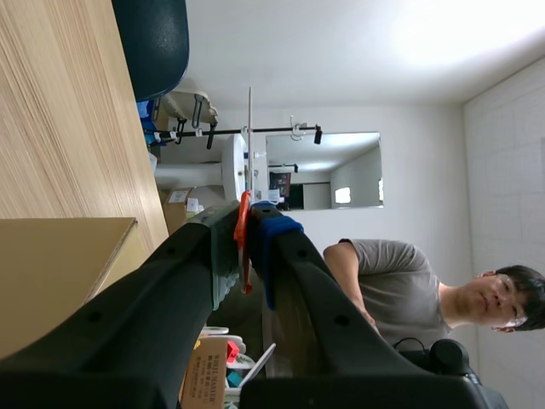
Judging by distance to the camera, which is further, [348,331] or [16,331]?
[16,331]

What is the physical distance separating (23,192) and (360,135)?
2.48 m

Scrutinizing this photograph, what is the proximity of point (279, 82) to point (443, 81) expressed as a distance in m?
1.06

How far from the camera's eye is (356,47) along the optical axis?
1.68 meters

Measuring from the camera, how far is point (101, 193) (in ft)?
1.20

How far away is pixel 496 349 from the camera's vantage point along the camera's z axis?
2.29 m

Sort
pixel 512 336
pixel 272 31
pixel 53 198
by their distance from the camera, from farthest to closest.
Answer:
pixel 512 336, pixel 272 31, pixel 53 198

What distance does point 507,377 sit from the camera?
2210 millimetres

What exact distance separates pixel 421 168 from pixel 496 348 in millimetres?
1368

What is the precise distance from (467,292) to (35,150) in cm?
112.1

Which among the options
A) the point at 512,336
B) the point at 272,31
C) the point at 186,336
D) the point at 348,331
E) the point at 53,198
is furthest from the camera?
the point at 512,336

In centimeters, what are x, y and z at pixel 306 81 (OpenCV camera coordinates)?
(18.4, -75.7, 207.4)

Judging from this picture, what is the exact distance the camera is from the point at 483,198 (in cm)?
235.1

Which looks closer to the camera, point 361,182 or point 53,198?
point 53,198

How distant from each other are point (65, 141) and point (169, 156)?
2242 millimetres

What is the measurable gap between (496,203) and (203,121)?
2.08 meters

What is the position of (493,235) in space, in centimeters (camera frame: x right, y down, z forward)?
(148.3, 22.7, 226.0)

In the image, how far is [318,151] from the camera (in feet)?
8.86

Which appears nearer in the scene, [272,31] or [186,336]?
[186,336]

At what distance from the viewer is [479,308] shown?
0.97m

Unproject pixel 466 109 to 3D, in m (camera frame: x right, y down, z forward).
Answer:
(1.429, -0.705, 2.494)

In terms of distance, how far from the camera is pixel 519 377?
210.8 cm

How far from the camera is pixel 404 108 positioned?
253.2 cm
